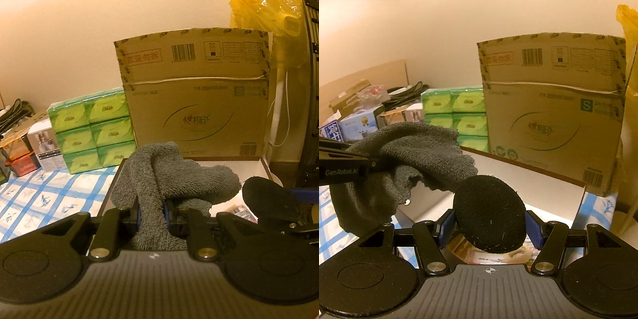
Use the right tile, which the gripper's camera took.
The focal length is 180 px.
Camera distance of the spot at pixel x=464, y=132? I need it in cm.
Looks like 65.6 centimeters.
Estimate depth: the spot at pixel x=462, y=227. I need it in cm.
13.1 centimeters, roughly.
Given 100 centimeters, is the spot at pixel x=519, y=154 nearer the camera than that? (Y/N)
Y
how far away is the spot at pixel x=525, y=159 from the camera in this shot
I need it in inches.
21.4 inches or so.
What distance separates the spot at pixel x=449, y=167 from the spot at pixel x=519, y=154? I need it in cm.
About 38.5 centimeters apart.
